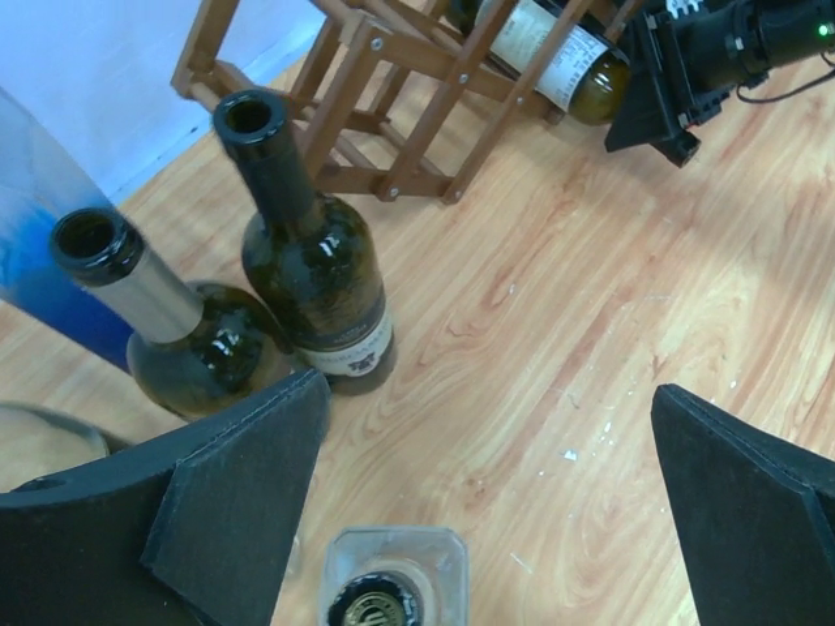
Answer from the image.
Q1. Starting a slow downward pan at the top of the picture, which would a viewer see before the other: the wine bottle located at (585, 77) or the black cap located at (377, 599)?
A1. the wine bottle

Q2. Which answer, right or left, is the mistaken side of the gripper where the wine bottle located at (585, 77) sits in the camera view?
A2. left

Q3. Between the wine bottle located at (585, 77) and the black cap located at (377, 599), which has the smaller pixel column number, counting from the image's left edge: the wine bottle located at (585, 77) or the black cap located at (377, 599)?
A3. the black cap

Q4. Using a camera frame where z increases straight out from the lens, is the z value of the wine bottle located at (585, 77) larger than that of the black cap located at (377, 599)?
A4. yes

